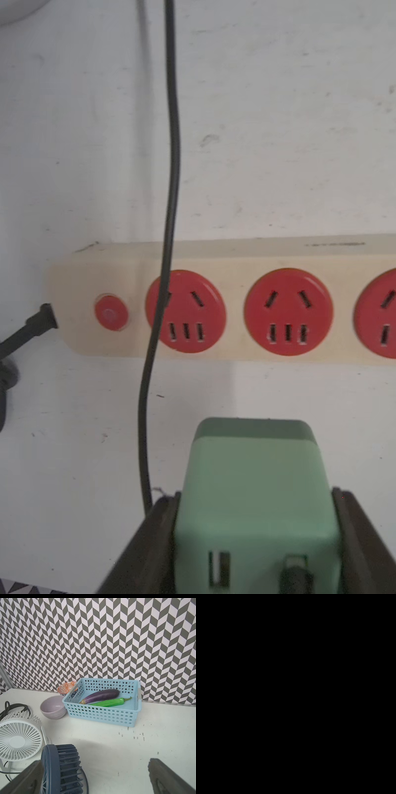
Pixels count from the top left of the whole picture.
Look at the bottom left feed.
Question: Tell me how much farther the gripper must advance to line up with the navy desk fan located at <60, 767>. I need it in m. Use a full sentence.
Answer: In the pointing direction, the distance still to close between the jaws and the navy desk fan located at <60, 767> is 0.060 m.

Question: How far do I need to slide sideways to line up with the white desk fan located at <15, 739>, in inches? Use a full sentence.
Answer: For the fingers to line up with the white desk fan located at <15, 739>, the hand should shift 8.2 in to the left.

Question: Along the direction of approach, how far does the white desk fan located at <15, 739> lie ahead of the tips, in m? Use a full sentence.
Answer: Projected onto the approach axis, the distance from the fingertips to the white desk fan located at <15, 739> comes to 0.163 m.

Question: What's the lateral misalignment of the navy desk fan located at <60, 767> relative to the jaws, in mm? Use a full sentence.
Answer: Seen from the wrist camera, the navy desk fan located at <60, 767> is offset from the fingertips by 55 mm to the left.

